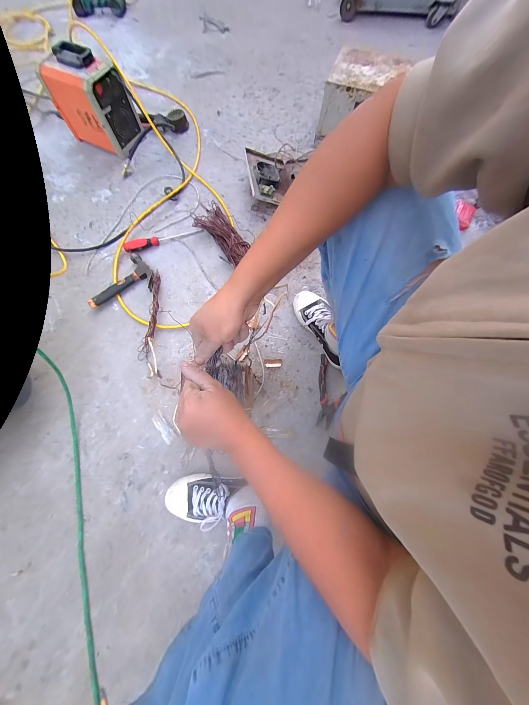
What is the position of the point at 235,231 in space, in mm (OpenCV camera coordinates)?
(-92, -379, 734)

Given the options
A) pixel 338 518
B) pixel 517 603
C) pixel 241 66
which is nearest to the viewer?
pixel 517 603

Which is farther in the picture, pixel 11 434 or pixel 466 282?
pixel 11 434

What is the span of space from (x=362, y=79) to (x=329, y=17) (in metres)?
0.78

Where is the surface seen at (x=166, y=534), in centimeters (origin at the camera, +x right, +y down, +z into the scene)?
(-22.0, 41.0, 52.8)

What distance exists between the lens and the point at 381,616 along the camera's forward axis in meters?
0.17

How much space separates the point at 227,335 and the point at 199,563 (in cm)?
54.2

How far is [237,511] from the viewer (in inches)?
17.42

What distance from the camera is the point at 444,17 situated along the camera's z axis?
3.500ft

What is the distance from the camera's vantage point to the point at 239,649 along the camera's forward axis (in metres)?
0.22

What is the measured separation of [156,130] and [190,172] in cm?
16.1

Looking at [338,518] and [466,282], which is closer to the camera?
[466,282]

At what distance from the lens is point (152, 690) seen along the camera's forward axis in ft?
0.91

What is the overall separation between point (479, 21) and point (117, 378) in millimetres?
768

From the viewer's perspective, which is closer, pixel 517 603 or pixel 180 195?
pixel 517 603

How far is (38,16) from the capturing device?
1033mm

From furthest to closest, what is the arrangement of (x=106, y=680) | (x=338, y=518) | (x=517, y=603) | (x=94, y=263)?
(x=94, y=263)
(x=106, y=680)
(x=338, y=518)
(x=517, y=603)

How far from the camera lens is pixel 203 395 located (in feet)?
0.96

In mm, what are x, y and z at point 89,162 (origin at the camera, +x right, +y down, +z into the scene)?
(-619, -670, 827)

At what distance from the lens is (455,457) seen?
155 mm

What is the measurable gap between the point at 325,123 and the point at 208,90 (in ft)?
1.73

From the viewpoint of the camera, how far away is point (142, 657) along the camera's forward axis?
0.47 metres

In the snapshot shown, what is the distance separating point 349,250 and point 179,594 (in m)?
0.75
